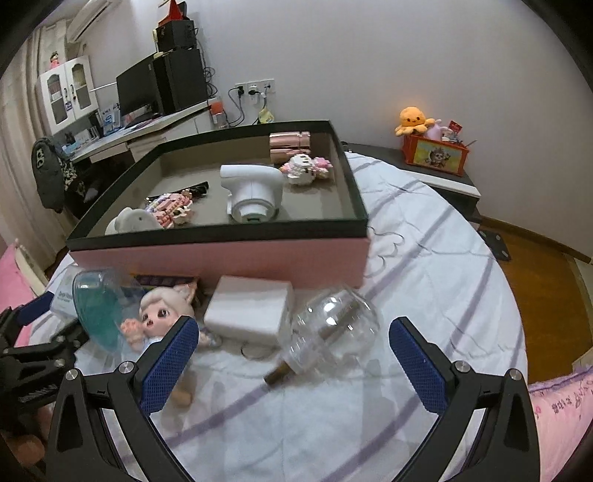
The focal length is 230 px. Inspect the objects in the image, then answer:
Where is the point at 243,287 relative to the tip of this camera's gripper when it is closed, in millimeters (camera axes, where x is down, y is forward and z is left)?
(-15, 15, 32)

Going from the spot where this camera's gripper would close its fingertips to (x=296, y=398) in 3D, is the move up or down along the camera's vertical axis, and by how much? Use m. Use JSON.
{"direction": "down", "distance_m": 0.044}

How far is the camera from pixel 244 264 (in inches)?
5.97

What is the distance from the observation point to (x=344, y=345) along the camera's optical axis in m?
0.13

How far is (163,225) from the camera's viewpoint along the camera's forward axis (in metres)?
0.20

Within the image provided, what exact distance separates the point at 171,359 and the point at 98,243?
143 mm

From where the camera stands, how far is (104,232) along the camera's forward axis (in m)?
0.20

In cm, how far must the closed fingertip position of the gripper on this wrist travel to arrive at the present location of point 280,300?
1.3

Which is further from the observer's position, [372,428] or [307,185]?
[307,185]

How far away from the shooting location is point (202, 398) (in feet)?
0.36

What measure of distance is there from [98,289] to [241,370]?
10.5cm

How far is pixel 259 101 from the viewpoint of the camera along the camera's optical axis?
3.628 ft

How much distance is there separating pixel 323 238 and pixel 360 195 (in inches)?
1.48

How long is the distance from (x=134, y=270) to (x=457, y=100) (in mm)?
1458

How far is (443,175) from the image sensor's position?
88.7cm

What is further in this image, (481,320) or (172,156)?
(172,156)

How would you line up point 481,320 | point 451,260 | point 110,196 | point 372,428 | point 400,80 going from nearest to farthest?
point 372,428 < point 481,320 < point 451,260 < point 110,196 < point 400,80

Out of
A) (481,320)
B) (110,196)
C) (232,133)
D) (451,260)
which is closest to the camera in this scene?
(481,320)

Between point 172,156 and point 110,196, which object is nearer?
point 110,196

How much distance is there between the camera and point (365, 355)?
4.85 inches

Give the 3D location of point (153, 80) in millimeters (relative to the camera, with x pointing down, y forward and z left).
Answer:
(-926, 779, 735)

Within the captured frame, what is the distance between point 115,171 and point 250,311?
1973mm

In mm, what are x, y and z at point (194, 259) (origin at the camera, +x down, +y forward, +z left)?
(3, 150, 68)

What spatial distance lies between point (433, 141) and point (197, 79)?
1303mm

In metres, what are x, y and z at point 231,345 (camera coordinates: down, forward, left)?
(0.059, 0.137, 0.039)

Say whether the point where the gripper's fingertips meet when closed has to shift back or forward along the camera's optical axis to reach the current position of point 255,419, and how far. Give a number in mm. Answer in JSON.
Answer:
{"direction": "back", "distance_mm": 27}

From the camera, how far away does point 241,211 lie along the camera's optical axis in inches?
7.09
